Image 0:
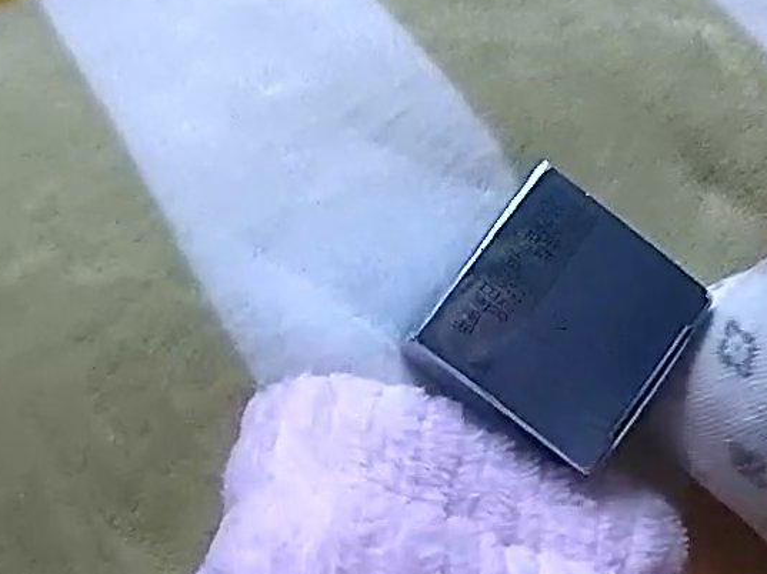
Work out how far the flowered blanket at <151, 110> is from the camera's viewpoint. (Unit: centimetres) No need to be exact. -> about 19 centimeters
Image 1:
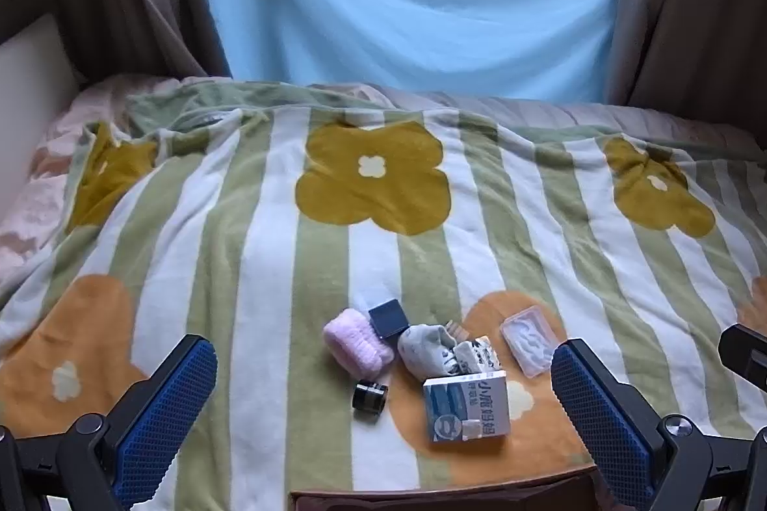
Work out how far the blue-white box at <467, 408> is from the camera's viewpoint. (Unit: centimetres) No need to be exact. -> about 38 centimeters
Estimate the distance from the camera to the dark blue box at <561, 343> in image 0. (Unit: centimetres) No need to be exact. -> about 14 centimeters
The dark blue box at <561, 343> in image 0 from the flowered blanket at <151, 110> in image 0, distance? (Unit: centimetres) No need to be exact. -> about 11 centimeters
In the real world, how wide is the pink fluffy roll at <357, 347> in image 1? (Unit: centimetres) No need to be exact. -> about 6 centimeters
